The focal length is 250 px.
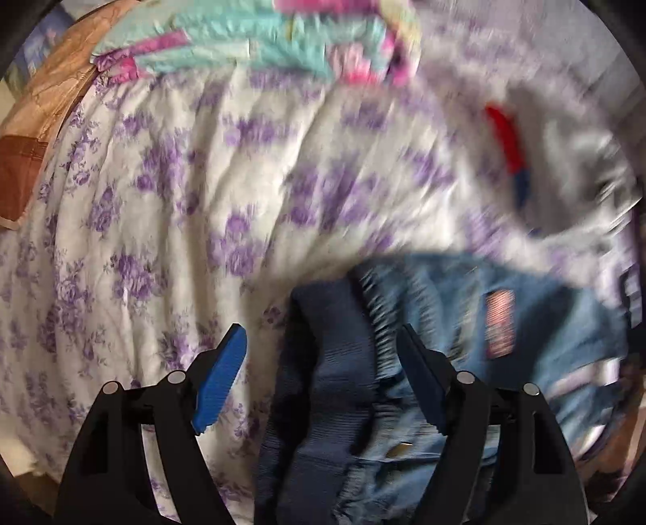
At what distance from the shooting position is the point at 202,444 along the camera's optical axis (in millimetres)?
123

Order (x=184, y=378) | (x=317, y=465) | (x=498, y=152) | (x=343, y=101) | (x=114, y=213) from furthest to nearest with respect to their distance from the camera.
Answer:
1. (x=498, y=152)
2. (x=343, y=101)
3. (x=114, y=213)
4. (x=317, y=465)
5. (x=184, y=378)

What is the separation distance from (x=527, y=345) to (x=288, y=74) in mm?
360

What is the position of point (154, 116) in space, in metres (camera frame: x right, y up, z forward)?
(-0.170, 0.152, 0.175)

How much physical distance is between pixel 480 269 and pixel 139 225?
0.277m

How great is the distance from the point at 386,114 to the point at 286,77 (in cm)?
11.3

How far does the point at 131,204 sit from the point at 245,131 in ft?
0.381

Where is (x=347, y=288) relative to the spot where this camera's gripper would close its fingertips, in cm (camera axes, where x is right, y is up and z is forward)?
(1.6, 2.1, 1.6)

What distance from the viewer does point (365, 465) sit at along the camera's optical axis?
0.408 feet

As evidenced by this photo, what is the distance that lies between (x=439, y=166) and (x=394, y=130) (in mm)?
53

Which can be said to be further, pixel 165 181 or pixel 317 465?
pixel 165 181

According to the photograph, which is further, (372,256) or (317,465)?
(372,256)

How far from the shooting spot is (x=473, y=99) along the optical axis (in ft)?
0.843

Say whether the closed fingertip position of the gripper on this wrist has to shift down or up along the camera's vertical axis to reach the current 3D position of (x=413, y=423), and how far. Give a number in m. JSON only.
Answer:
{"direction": "down", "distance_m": 0.062}

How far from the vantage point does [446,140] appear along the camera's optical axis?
214 millimetres

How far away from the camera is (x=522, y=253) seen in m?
0.207

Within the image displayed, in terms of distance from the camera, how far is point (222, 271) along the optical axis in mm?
156

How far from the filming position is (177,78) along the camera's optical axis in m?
0.188

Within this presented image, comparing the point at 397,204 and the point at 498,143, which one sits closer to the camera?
the point at 397,204

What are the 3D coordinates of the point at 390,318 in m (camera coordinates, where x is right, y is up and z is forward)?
(0.039, -0.030, 0.137)

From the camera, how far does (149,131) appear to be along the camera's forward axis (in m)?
0.173

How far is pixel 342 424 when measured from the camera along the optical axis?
12.4 centimetres

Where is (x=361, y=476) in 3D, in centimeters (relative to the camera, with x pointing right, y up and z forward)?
(2.7, -14.2, 12.1)

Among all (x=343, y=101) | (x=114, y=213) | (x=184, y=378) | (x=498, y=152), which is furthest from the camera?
(x=498, y=152)

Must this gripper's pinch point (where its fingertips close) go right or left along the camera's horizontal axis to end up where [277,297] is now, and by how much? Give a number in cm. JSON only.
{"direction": "left", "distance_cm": 2.8}

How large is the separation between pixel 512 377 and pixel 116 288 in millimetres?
332

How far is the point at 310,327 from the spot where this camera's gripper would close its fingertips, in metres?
0.010
